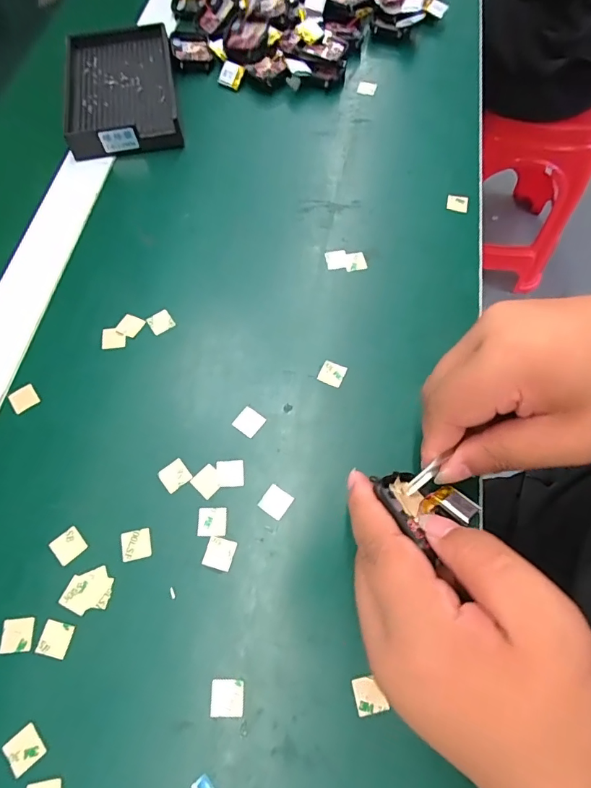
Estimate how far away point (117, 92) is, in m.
0.378
